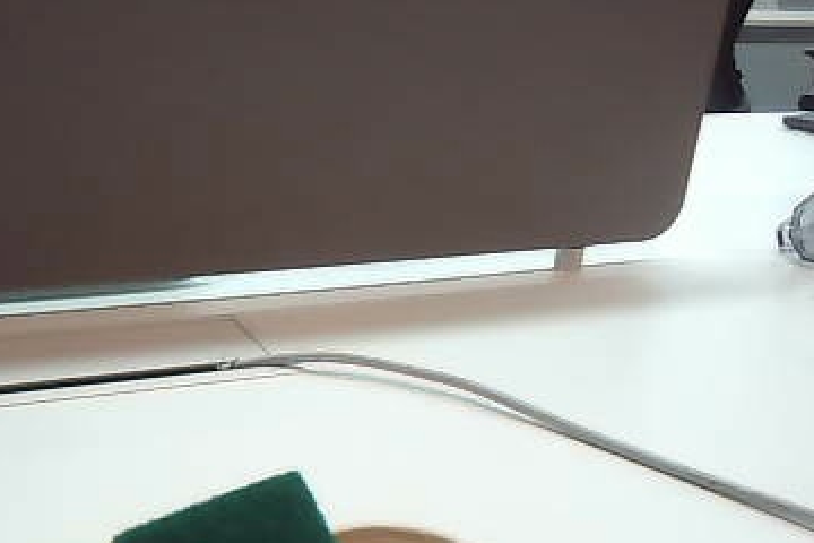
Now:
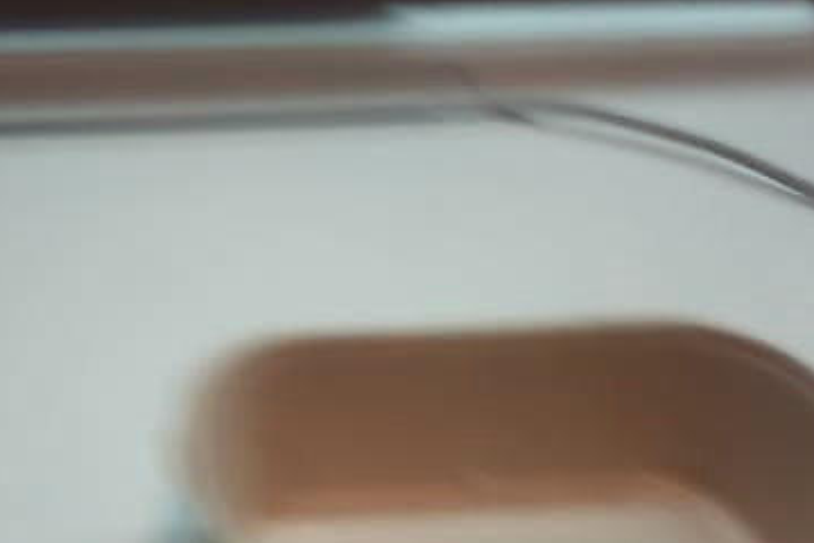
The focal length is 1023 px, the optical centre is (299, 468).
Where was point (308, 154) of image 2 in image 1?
[100, 413]
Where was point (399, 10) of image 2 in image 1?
[182, 277]
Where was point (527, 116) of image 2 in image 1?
[296, 364]
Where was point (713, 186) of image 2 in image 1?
[455, 416]
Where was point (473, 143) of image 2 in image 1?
[250, 392]
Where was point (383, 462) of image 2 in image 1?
out of view
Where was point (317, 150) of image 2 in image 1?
[108, 408]
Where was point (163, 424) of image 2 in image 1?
out of view
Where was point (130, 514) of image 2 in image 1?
out of view
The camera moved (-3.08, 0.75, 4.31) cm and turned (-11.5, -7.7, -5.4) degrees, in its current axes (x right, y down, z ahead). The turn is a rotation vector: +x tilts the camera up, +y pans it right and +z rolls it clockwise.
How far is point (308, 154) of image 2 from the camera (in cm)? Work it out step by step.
Match in image 1: (100, 413)
Lens distortion: small
With the camera's turn undone = (100, 413) rotated by (11.5, 7.7, 5.4) degrees = (252, 192)
Disparity in x = 252 - 308 = -56 px
Pixels from centre = 252 - 299 = -47 px
Depth = (focal length * move right - pixels from centre * move ahead) / disparity = (1023 * (-3.08) - (-47) * 4.31) / (-56) = (-3150.84 - (-202.57)) / (-56) = -2948.27 / (-56) = 52.6 cm
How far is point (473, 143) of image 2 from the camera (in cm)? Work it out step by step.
Match in image 1: (250, 392)
Lens distortion: small
With the camera's turn undone = (250, 392) rotated by (11.5, 7.7, 5.4) degrees = (406, 181)
Disparity in x = 406 - 473 = -67 px
Pixels from centre = 406 - 299 = 107 px
Depth = (focal length * move right - pixels from centre * move ahead) / disparity = (1023 * (-3.08) - 107 * 4.31) / (-67) = (-3150.84 - 461.17) / (-67) = -3612.01 / (-67) = 53.9 cm
